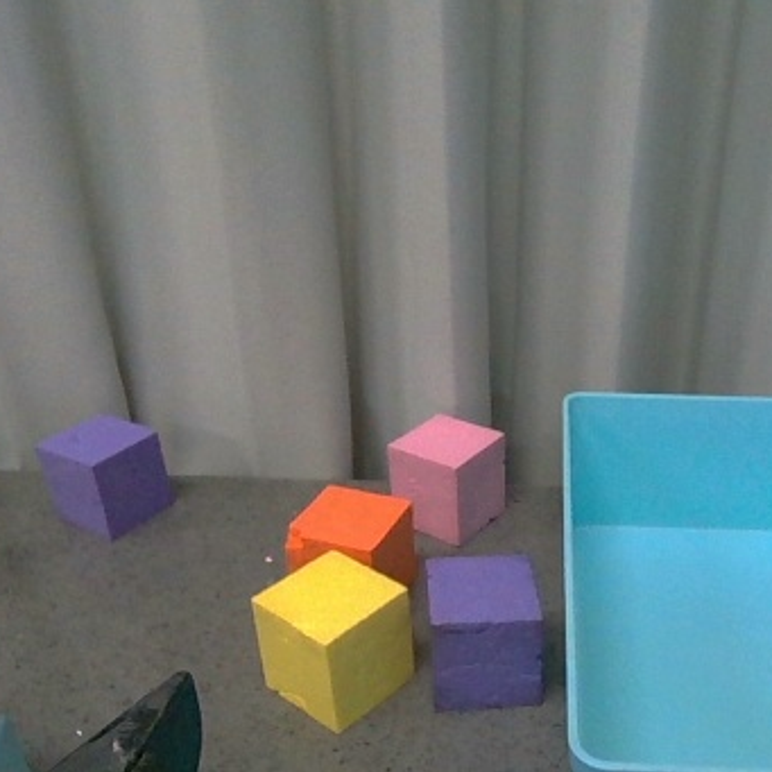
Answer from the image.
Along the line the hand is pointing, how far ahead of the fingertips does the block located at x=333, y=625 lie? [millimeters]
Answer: About 285 mm, forward only.
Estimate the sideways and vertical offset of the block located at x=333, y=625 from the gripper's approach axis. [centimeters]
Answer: You'd move 8.2 cm left and 21.5 cm down.
